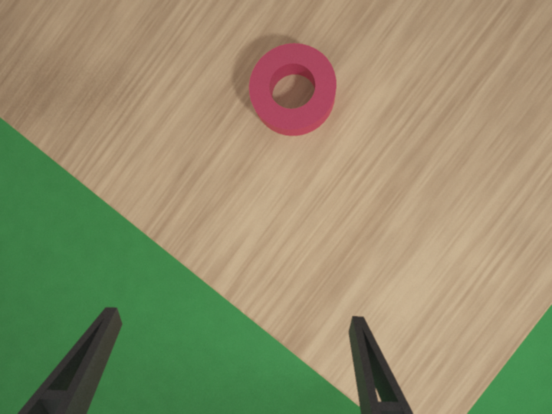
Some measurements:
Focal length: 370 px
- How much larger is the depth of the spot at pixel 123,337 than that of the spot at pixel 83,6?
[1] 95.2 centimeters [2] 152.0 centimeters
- 1
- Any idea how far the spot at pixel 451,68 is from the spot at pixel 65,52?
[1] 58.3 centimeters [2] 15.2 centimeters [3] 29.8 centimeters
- 3
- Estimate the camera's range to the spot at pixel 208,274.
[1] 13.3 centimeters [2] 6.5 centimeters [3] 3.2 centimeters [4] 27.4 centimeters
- 4
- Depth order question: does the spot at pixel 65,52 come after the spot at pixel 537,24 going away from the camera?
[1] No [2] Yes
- 2
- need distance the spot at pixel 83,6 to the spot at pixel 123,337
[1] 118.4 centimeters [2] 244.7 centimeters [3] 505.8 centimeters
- 1
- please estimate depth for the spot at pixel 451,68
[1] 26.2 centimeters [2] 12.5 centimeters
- 1
